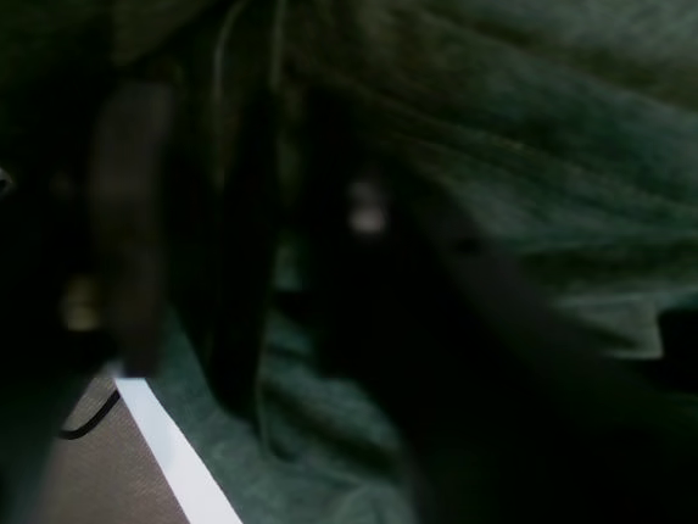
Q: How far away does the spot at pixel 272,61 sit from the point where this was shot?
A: 3.9 in
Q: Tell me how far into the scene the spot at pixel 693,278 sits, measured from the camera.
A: 4.6 in
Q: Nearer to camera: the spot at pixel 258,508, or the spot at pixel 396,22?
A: the spot at pixel 396,22
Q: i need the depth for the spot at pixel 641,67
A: 4.2 in
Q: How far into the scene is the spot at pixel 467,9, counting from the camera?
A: 4.0 in
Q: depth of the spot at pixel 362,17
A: 3.9 in
